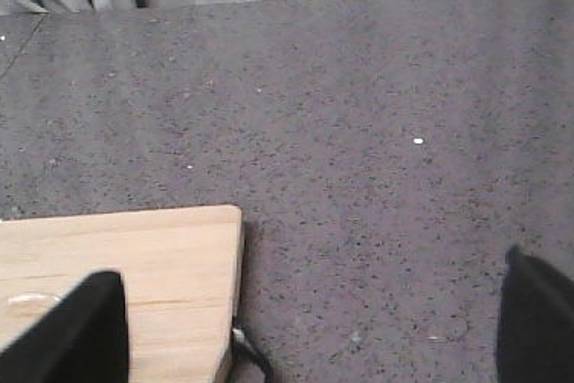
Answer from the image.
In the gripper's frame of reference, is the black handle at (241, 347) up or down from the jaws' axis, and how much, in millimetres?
The gripper's vertical error to the black handle at (241, 347), expressed in its own frame, is 158 millimetres down.
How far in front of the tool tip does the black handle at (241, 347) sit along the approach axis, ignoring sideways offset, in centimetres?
The axial distance from the jaws to the black handle at (241, 347) is 19.6 centimetres.
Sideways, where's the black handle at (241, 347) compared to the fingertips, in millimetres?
The lateral shift required before the jaws line up with the black handle at (241, 347) is 34 millimetres to the left.
